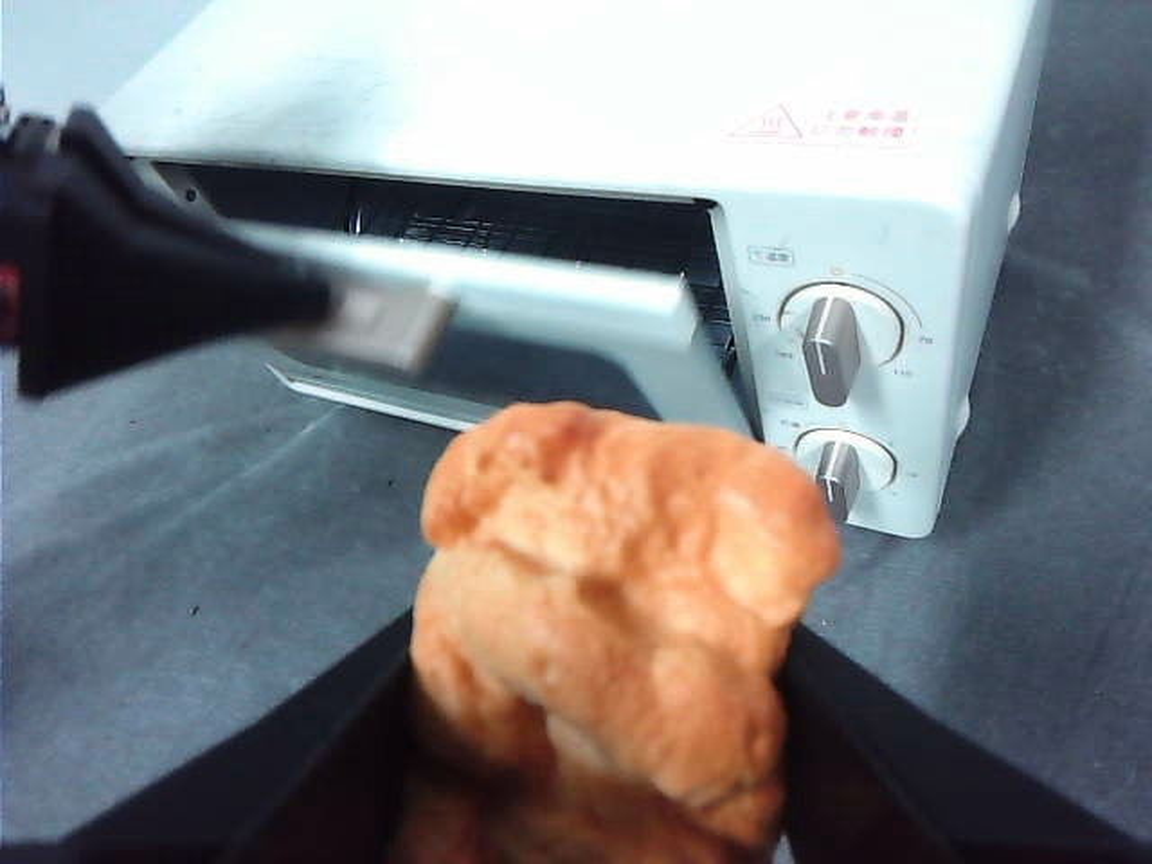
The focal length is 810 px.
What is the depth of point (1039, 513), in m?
0.353
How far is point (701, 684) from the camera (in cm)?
8.9
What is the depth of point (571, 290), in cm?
24.3
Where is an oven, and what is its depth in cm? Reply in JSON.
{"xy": [594, 92], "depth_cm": 25.9}
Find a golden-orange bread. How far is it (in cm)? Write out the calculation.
Pixel: (621, 594)
Opposite edges: (414, 626), (783, 661)
Apparent size = √((783 − 414)² + (661 − 626)²) = 371 px
Physical size ≈ 4.6 cm
Distance = focal length × physical size / apparent size = 810 × 4.6 / 371 = 10.0 cm
